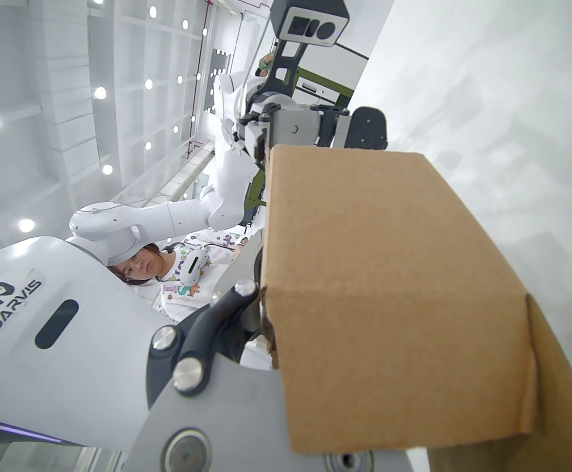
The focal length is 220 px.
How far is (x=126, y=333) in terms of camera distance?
325mm

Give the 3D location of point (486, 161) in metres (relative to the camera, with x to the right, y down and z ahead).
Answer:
(0.180, -0.053, 0.176)

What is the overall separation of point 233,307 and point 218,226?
0.476 meters

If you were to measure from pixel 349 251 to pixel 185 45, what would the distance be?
6829mm

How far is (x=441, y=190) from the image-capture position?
0.090m

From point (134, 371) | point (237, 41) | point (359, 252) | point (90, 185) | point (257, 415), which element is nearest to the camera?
point (257, 415)

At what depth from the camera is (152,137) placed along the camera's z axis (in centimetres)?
510.1

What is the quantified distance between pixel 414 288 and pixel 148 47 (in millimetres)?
6016

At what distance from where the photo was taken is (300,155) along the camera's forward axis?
10.8 cm

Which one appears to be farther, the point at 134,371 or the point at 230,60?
the point at 230,60

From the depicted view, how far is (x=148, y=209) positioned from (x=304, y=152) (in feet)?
1.618

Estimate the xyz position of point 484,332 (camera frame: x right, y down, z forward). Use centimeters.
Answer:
(5.4, 3.0, 5.2)

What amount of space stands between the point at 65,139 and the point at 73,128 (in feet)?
0.847

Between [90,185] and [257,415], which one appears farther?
[90,185]

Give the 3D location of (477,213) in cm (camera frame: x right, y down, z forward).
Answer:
(16.9, -0.7, 17.4)

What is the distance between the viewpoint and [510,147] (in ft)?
0.516

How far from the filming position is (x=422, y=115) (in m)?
0.267

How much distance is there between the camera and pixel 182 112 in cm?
566.4

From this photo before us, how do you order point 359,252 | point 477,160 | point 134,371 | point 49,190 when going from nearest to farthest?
point 359,252 → point 477,160 → point 134,371 → point 49,190

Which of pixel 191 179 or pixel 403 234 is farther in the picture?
pixel 191 179

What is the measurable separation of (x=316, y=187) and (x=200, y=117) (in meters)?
7.121

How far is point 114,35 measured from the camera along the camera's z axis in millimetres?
3366

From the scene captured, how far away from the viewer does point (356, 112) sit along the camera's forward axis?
20.3cm
